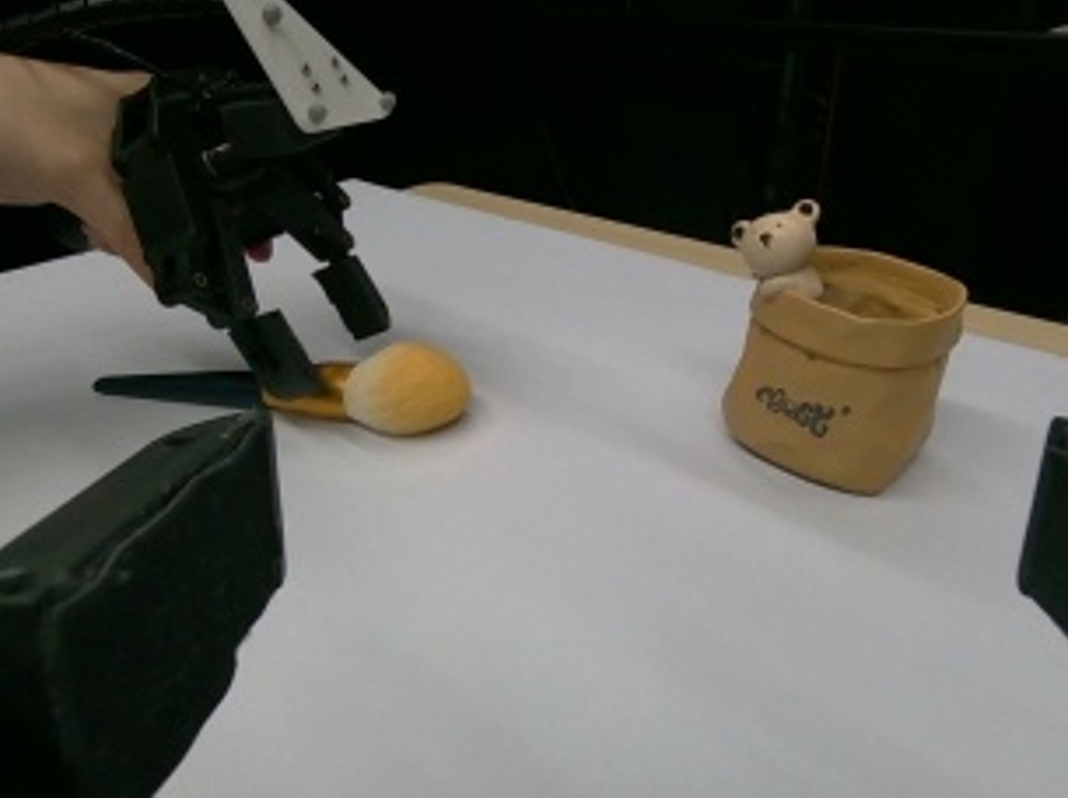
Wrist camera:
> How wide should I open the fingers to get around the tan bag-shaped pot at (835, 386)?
My estimate is 7.2cm.
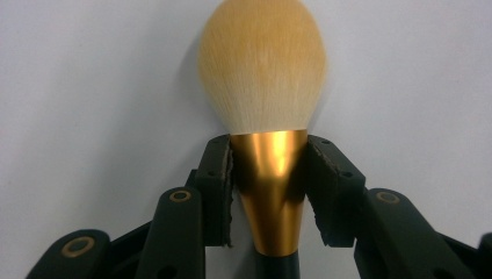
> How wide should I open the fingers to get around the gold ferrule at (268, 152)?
My estimate is 2.1cm.
